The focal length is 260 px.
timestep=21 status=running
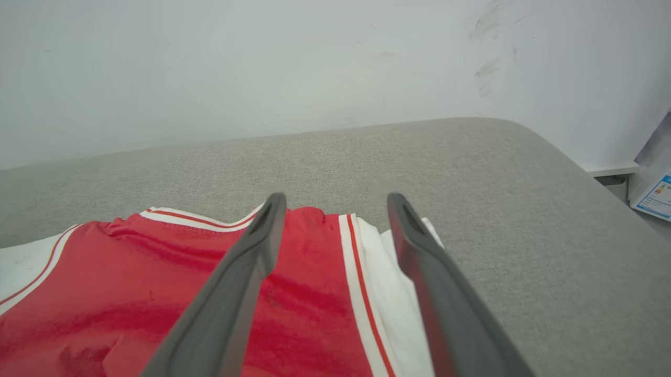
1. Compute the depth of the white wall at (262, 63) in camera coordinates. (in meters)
0.483 m
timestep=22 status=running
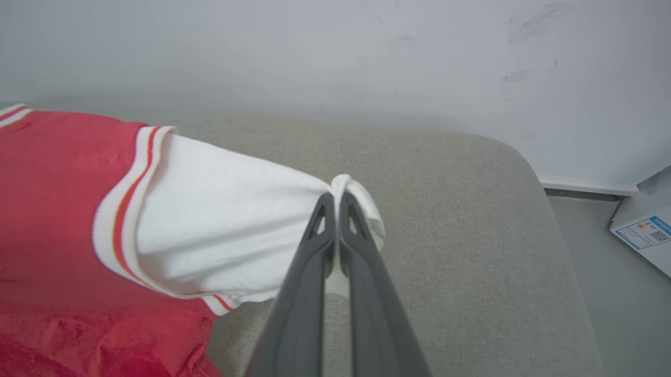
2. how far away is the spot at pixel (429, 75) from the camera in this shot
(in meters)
0.461 m
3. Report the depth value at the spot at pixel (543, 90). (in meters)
0.458 m
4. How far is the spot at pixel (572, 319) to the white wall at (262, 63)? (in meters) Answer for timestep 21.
0.547 m
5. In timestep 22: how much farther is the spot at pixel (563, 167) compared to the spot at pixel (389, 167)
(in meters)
0.268 m
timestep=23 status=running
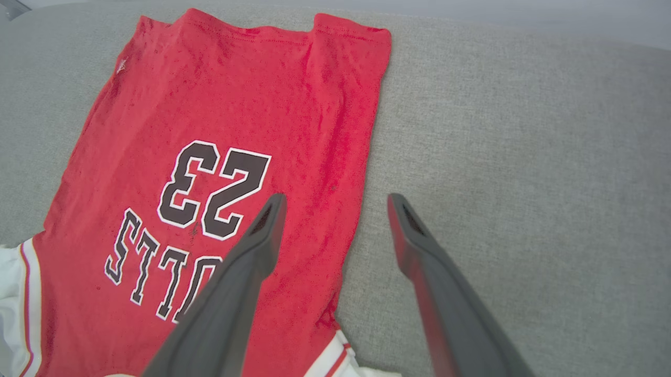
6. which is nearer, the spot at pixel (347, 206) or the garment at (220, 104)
The spot at pixel (347, 206)
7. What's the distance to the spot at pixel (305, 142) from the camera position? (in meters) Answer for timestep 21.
0.384 m
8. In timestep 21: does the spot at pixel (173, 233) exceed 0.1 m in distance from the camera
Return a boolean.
True
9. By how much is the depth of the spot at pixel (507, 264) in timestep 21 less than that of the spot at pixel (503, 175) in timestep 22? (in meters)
0.158 m
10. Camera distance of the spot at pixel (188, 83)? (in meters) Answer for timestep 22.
0.523 m
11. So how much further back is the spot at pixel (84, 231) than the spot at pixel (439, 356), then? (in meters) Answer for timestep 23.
0.189 m
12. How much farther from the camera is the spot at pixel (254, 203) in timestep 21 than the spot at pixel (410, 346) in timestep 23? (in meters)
0.087 m
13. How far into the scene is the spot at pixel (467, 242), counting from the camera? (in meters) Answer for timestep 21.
0.219 m
